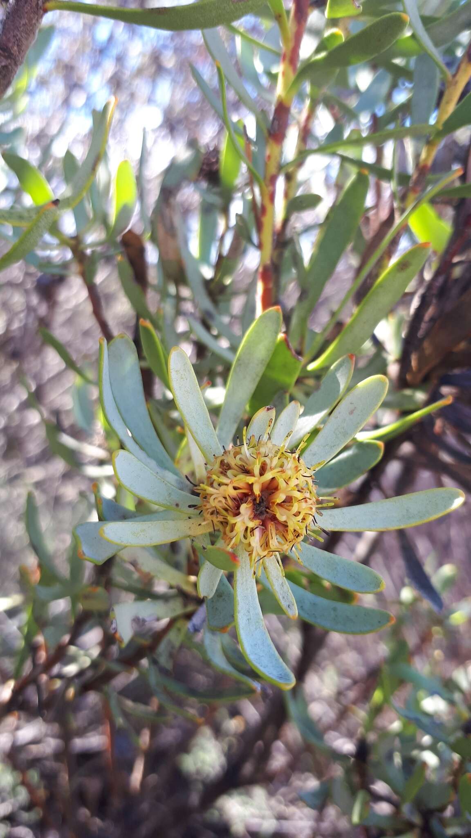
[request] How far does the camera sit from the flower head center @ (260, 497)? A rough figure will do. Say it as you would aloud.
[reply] Eight inches.
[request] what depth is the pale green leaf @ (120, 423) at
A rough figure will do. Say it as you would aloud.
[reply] Seven inches.
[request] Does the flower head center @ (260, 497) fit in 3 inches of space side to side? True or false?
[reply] True.
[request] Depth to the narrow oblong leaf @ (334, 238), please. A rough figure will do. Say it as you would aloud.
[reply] Ten inches.
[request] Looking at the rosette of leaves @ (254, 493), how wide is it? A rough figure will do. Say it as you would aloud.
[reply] Four inches.
